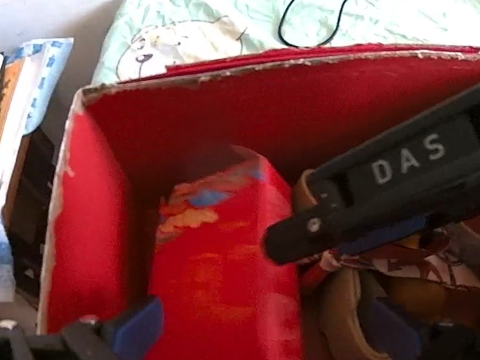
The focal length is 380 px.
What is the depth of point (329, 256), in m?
0.213
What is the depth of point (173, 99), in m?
0.193
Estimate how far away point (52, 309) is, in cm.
12.5
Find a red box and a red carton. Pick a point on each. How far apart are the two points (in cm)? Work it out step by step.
Red box: at (91, 222), depth ≈ 18.0 cm
Red carton: at (226, 278), depth ≈ 19.7 cm
Offset across the image ≈ 7.5 cm
Depth offset = 19.7 - 18.0 = 1.7 cm
Distance = sqrt(offset across the image^2 + depth offset^2) = sqrt(7.5^2 + 1.7^2) = 7.7 cm
